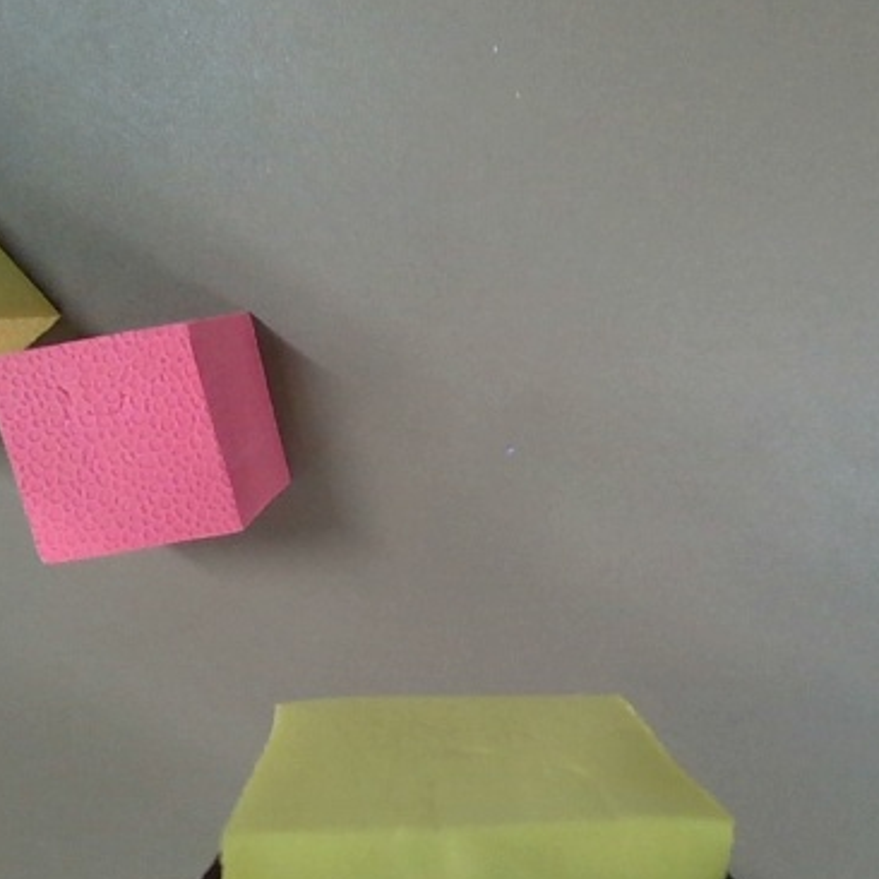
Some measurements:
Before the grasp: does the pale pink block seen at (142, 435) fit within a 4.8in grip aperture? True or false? True
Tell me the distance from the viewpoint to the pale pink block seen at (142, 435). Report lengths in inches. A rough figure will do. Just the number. 10
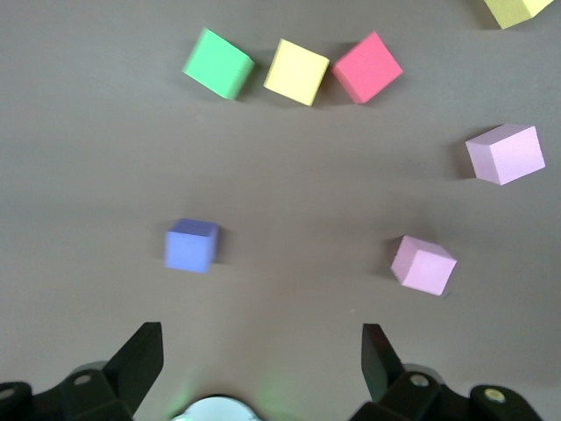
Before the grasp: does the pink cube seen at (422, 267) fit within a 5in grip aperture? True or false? True
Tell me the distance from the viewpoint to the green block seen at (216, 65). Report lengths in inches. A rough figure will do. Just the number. 17
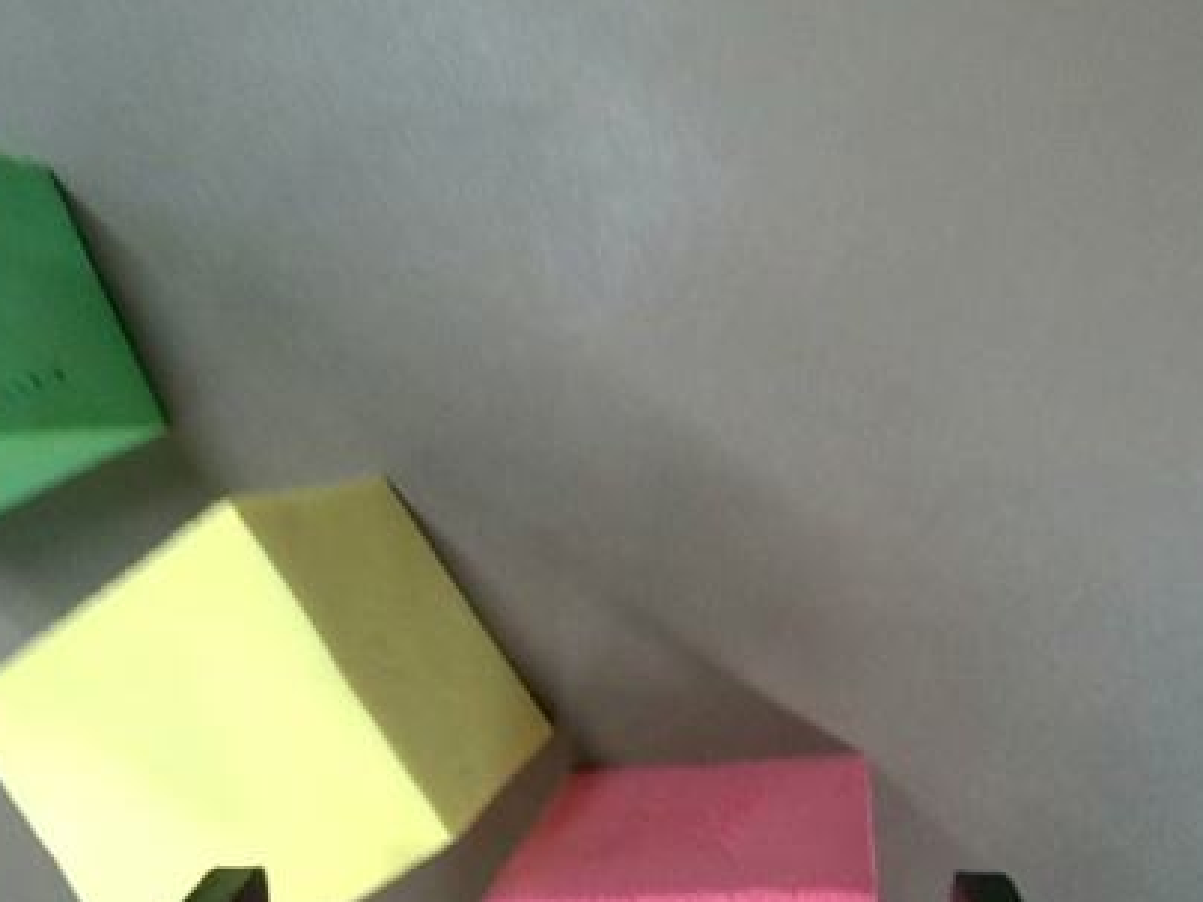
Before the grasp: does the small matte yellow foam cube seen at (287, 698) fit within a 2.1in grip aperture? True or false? False
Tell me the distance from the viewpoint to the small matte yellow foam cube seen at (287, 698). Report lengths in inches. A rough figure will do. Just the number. 7
